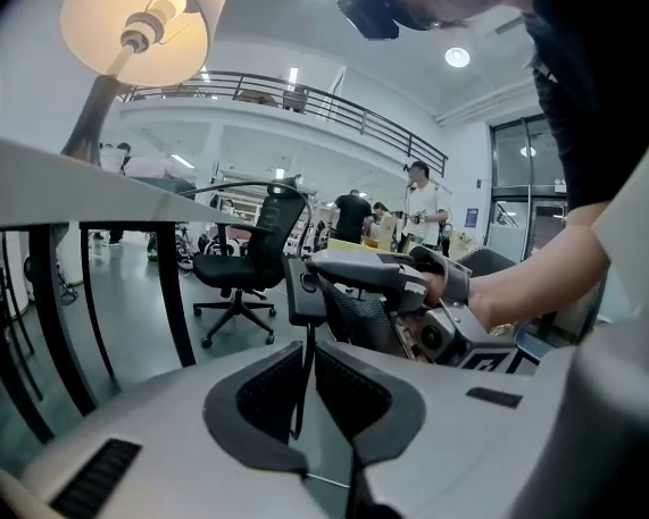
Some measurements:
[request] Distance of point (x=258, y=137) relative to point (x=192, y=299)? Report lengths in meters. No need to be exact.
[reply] 3.0 m
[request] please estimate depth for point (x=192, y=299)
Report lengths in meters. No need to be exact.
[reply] 1.2 m
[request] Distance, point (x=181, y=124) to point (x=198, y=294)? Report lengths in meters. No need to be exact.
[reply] 3.2 m
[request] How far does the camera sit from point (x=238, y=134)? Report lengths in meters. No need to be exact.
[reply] 2.5 m
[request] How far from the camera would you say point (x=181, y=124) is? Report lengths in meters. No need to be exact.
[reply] 2.0 m
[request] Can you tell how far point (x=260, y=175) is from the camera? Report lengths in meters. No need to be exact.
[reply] 4.3 m
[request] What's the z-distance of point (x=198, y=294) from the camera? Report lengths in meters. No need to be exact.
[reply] 1.3 m
